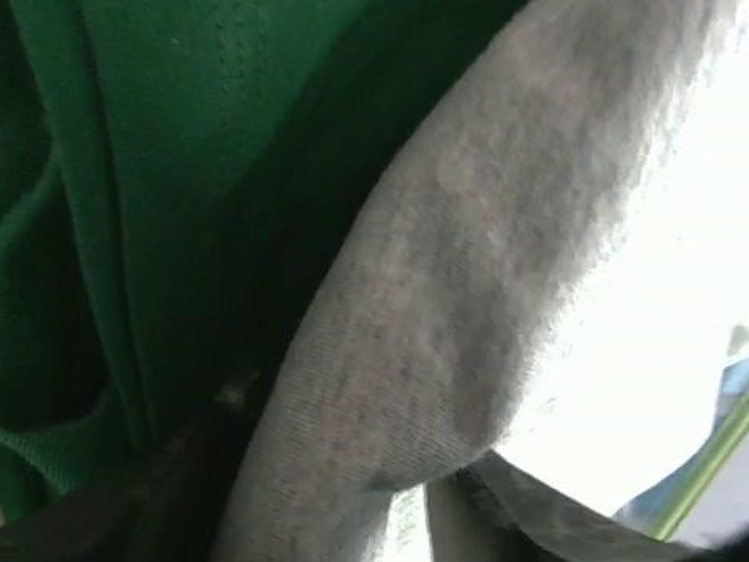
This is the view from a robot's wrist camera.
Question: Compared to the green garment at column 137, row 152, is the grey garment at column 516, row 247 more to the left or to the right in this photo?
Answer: Right

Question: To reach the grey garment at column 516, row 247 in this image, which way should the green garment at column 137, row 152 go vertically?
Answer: Down

